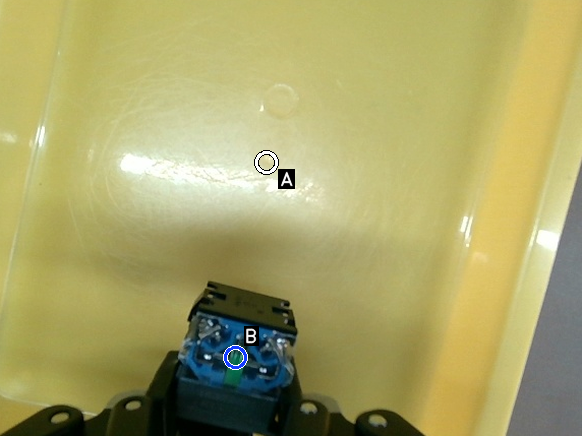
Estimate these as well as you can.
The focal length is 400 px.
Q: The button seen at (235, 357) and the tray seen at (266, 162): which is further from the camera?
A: the tray
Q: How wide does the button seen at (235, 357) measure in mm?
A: 36 mm
